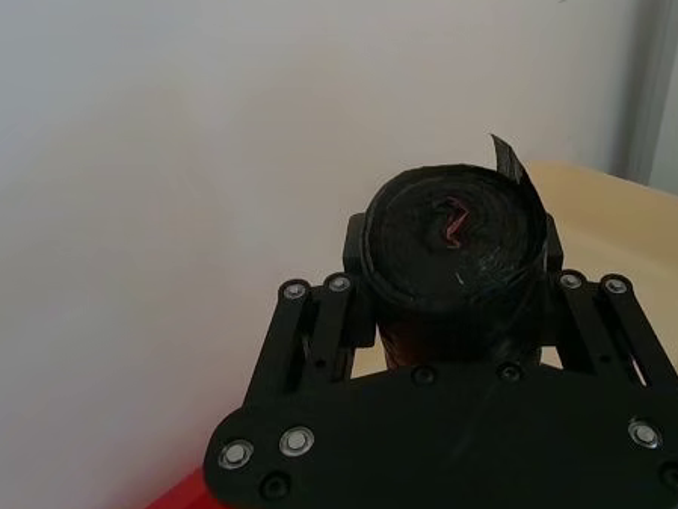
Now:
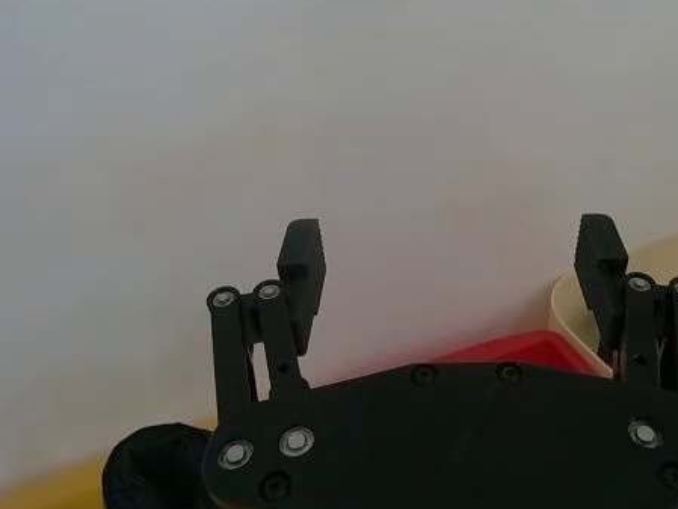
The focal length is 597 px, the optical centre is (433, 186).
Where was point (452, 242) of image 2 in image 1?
[117, 347]
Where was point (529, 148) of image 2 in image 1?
[192, 199]
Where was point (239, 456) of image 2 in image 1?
on the gripper
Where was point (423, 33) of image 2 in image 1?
out of view
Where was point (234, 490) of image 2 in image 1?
on the gripper
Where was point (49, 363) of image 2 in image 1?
out of view
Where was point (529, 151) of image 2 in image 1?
[194, 203]
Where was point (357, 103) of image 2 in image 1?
out of view
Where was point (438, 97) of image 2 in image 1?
out of view
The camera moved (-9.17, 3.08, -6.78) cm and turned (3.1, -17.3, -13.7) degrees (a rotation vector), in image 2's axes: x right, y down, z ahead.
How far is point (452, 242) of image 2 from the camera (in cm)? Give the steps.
Same point in image 1: (117, 347)
Lens distortion: small
Corrected for the turn = (117, 347) rotated by (-3.1, 17.3, 13.7) degrees = (289, 310)
Disparity in x = 289 - 452 = -163 px
Pixels from centre = 289 - 433 = -144 px
Depth = (focal length · move right - pixels from centre · move ahead) / disparity = (597 · (-9.17) - (-144) · (-6.78)) / (-163) = (-5474.49 - 976.32) / (-163) = -6450.81 / (-163) = 39.6 cm
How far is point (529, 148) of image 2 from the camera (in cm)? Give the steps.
Same point in image 1: (192, 199)
Lens distortion: small
Corrected for the turn = (192, 199) rotated by (-3.1, 17.3, 13.7) degrees = (382, 196)
Disparity in x = 382 - 529 = -147 px
Pixels from centre = 382 - 433 = -51 px
Depth = (focal length · move right - pixels from centre · move ahead) / disparity = (597 · (-9.17) - (-51) · (-6.78)) / (-147) = (-5474.49 - 345.78) / (-147) = -5820.27 / (-147) = 39.6 cm
